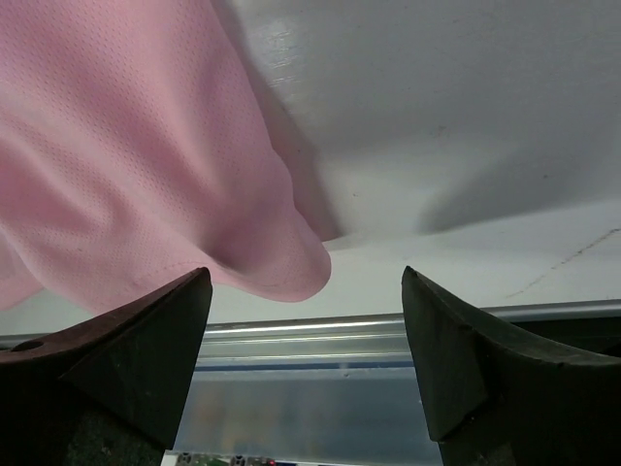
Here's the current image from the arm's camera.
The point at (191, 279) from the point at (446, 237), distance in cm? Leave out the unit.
10.2
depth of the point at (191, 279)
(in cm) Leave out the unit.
13.0
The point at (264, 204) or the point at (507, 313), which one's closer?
point at (264, 204)
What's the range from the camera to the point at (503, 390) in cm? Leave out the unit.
6.7
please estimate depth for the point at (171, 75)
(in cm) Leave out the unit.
11.1
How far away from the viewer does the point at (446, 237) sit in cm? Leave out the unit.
15.9
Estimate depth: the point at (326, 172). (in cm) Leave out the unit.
13.7
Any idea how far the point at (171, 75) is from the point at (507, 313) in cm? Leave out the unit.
19.3
